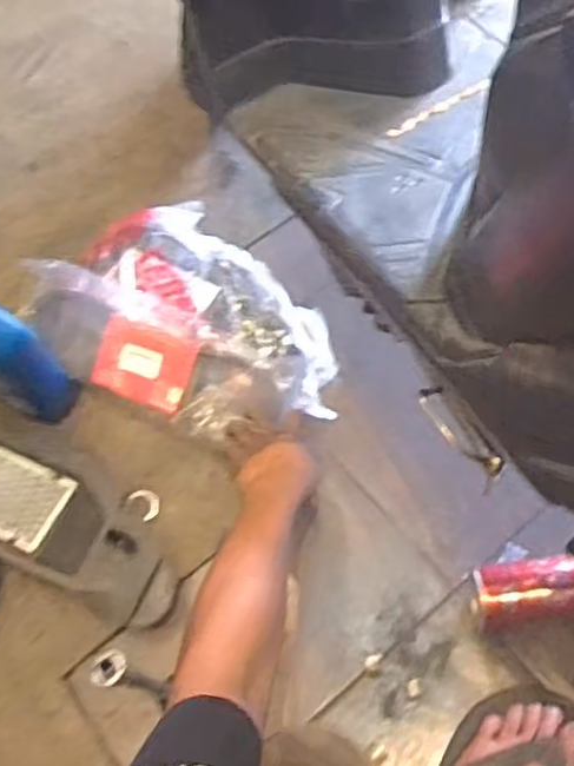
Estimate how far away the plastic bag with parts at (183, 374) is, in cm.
96.7
